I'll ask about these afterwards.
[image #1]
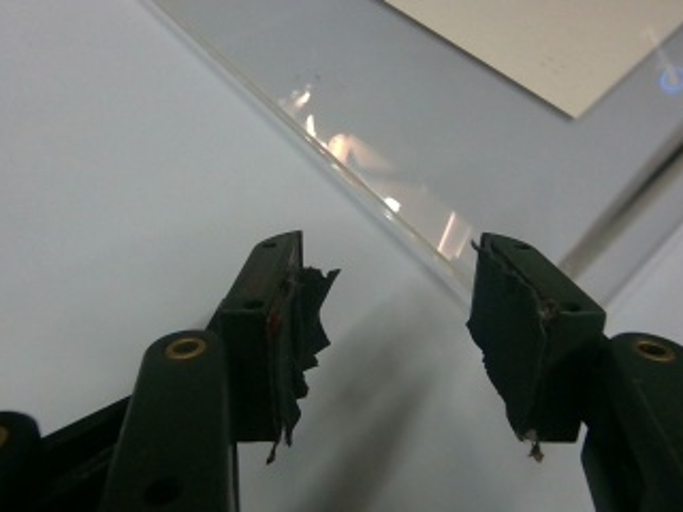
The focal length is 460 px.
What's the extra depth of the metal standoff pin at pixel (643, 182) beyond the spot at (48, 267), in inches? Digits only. 1.5
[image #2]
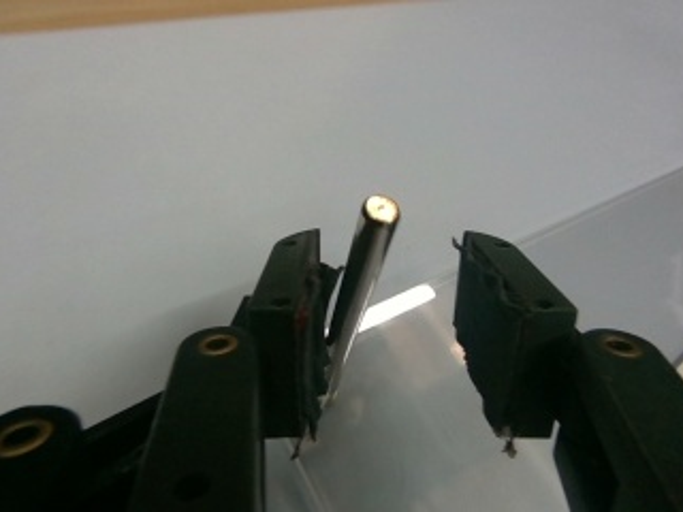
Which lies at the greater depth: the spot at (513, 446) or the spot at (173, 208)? spot at (173, 208)
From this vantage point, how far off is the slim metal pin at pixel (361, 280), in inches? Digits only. 3.5
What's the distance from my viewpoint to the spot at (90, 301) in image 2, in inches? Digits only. 4.9
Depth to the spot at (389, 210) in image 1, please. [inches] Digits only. 5.9
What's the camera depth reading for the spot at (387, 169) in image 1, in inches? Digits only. 6.3
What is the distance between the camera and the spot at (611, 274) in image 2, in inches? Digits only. 6.6
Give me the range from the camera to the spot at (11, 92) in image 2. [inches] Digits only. 6.5
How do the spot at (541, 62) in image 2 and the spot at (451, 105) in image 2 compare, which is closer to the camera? spot at (451, 105) in image 2
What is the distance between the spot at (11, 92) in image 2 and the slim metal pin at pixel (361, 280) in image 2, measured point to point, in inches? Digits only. 6.2
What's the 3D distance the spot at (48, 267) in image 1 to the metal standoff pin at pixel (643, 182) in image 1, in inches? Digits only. 7.8
